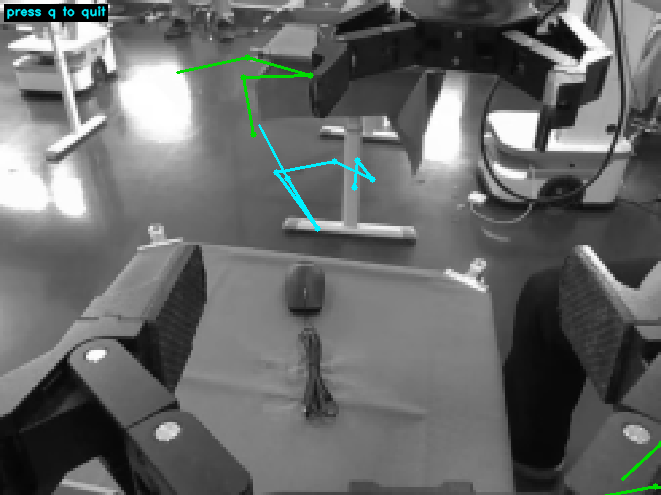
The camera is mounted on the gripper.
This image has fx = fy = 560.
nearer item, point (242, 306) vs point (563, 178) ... Point (242, 306).
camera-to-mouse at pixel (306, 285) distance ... 84.2 cm.
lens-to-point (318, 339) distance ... 77.8 cm.
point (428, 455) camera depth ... 64.4 cm.
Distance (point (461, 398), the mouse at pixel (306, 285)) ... 27.7 cm.
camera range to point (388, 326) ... 81.7 cm.
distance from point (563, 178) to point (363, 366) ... 175.2 cm.
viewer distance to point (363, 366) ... 75.4 cm.
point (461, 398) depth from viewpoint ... 71.1 cm.
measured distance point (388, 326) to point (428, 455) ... 21.5 cm.
